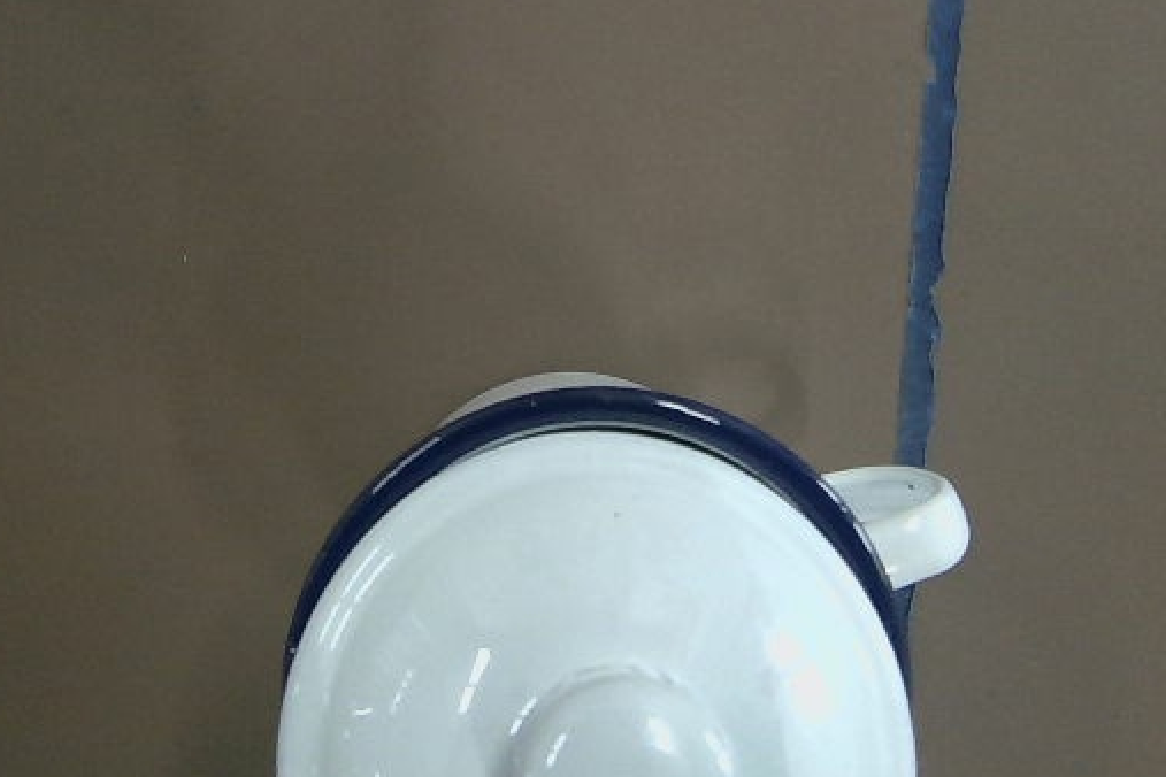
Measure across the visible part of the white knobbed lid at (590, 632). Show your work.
Physical span ≈ 9.3 cm
Edges: (302, 632), (886, 632)
Span in the image = 886 - 302 = 584 px
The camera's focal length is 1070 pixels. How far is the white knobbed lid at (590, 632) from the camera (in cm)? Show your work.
Distance = focal length × physical span / span in the image = 1070 × 9.3 / 584 = 17.0 cm
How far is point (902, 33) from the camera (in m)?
0.28
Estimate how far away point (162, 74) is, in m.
0.28
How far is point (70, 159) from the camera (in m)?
0.28
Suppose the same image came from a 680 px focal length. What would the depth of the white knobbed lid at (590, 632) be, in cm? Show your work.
Distance = focal length × physical span / span in the image = 680 × 9.3 / 584 = 10.8 cm
